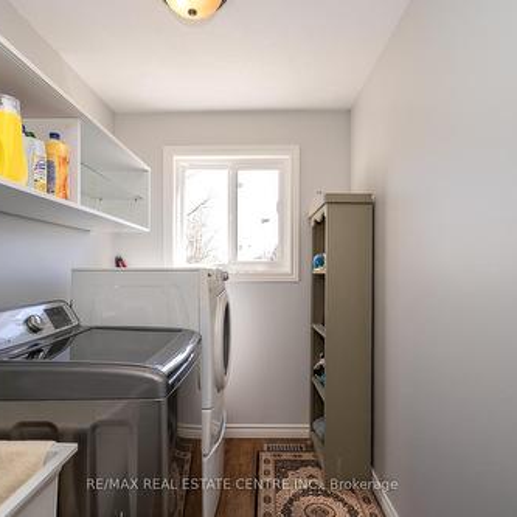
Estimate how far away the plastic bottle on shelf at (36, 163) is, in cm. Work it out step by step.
Edge pixels: (34, 132), (38, 190)
Actual size ≈ 19.3 cm
Size in pixels = √((38 − 34)² + (190 − 132)²) = 58 px
Focal length ≈ 380 px
Distance = focal length × actual size / size in pixels = 380 × 19.3 / 58 = 126.4 cm
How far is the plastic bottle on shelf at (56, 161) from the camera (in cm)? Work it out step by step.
Edge pixels: (56, 132), (59, 197)
Actual size ≈ 23.9 cm
Size in pixels = √((59 − 56)² + (197 − 132)²) = 65 px
Distance = focal length × actual size / size in pixels = 380 × 23.9 / 65 = 139.7 cm
